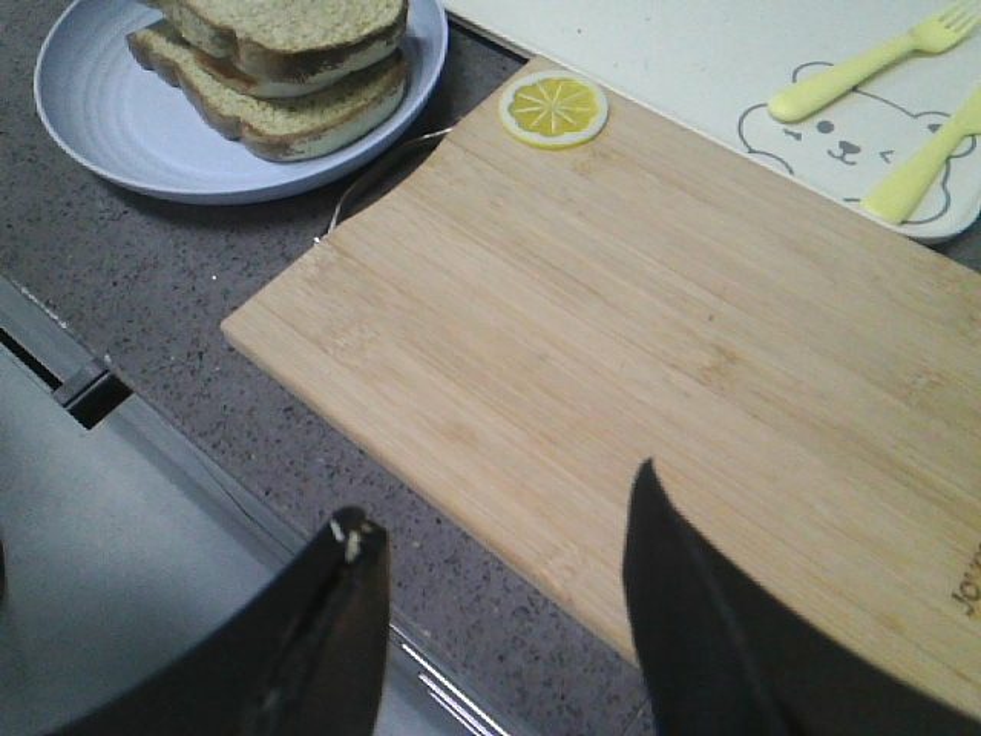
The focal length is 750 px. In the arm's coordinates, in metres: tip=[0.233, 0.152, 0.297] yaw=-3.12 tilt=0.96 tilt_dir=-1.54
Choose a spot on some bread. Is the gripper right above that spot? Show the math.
Bread: at (298, 129)
Going straight down, the gripper lands at: (514, 727)
Offset right in the picture ≈ -0.106 m
Offset up in the picture ≈ 0.281 m
Picture right, in the arm's axes = (cos(yaw), sin(yaw)) = (cos(-3.12), sin(-3.12)) = (-1.000, -0.022)
Picture up, in the arm's axes = (-sin(yaw), cos(yaw)) = (0.022, -1.000)
Move = offset right * picture right + offset up * picture up = -0.106 * (-1.000, -0.022) + 0.281 * (0.022, -1.000) = (0.112, -0.279) m
Target = tip + move = (0.233, 0.152) + (0.112, -0.279) = (0.345, -0.127) m
Distance to move = sqrt(0.112^2 + (-0.279)^2) = 0.301 m
Lined up (within 0.02 m)? 0.301 >= 0.02, so no
